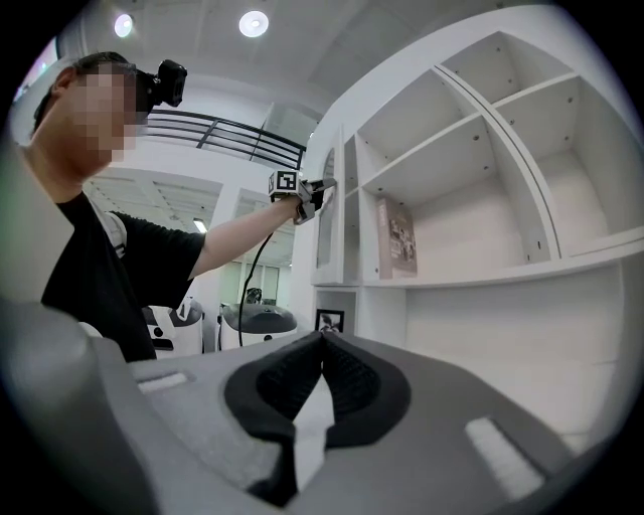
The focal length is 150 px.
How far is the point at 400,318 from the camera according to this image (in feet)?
1.565

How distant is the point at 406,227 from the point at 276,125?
169.09 inches

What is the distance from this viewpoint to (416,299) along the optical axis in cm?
48.7

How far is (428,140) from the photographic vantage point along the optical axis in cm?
26.9

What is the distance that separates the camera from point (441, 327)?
39.0cm

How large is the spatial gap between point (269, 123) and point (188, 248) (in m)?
4.315

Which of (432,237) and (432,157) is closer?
(432,157)

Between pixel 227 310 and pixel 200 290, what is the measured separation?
0.623 meters

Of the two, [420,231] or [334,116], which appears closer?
[420,231]

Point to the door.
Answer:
[328,216]

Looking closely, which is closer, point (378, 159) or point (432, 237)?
point (432, 237)

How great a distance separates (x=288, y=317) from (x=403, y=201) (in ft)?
3.216

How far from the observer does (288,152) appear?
2.315m

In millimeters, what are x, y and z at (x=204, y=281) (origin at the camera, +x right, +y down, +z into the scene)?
(-1195, 249, 1308)

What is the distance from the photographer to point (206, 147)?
1625 millimetres

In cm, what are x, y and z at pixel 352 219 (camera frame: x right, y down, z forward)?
(14.6, -17.9, 71.7)

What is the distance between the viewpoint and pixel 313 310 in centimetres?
62.1

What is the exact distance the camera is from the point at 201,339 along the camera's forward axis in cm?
79.5
